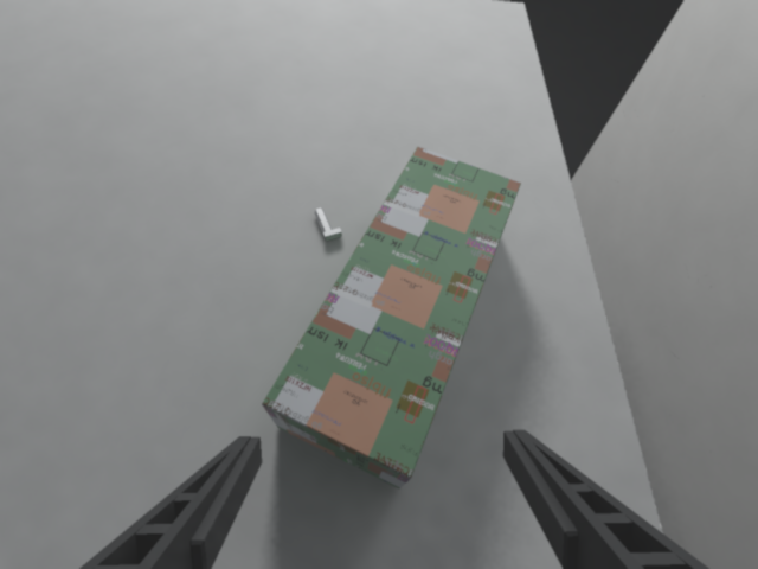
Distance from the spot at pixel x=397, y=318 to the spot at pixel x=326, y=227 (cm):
14.7 centimeters
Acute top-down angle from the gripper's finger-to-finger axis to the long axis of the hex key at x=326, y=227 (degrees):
69 degrees
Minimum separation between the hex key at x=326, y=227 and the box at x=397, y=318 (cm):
3.6 centimeters
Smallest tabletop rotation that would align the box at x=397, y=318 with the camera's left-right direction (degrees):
66 degrees
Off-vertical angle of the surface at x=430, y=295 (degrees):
90 degrees
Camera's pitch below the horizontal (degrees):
59 degrees
